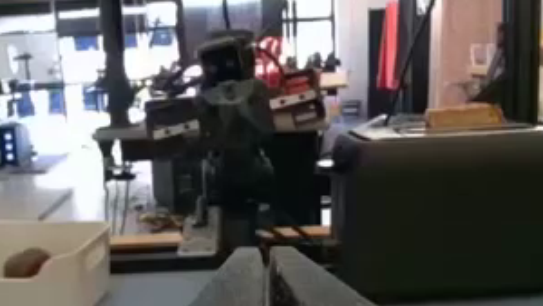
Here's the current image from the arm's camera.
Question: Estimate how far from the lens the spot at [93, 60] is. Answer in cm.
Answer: Roughly 527 centimetres.

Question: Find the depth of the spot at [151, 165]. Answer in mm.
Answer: 1467 millimetres, roughly.

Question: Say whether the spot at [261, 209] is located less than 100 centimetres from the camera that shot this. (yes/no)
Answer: yes

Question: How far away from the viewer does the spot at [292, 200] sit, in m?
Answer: It's about 1.10 metres away.

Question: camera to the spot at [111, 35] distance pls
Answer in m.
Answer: About 1.17 metres from the camera.

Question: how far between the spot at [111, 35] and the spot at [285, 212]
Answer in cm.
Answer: ~50 centimetres

